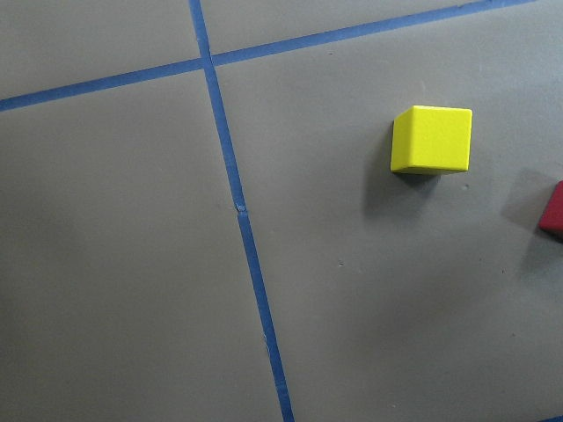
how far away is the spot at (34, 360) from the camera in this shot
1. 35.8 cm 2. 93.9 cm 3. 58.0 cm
1. 35.8 cm
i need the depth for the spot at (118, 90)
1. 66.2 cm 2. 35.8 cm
2. 35.8 cm
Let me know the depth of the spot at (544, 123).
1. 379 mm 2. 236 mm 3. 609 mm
1. 379 mm
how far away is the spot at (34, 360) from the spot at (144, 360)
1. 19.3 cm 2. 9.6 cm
2. 9.6 cm
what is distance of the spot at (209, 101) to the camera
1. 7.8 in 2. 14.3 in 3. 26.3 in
2. 14.3 in
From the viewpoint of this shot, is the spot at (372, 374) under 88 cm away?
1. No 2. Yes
2. Yes
